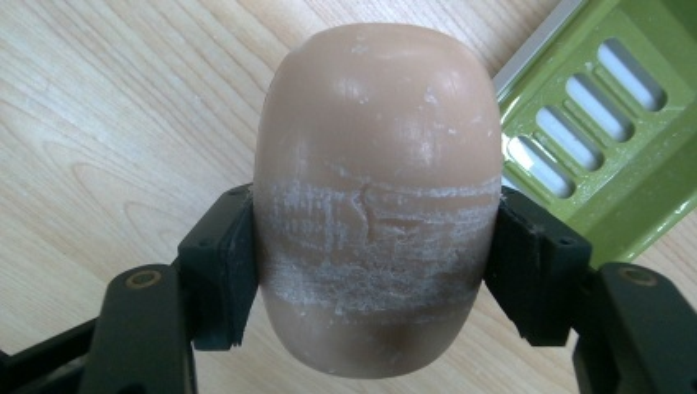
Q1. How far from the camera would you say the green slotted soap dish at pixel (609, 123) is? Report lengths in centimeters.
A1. 16.2 cm

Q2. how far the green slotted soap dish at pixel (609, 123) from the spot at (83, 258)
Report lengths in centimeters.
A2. 27.1 cm

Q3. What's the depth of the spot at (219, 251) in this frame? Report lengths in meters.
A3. 0.067 m

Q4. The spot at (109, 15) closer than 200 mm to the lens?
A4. yep

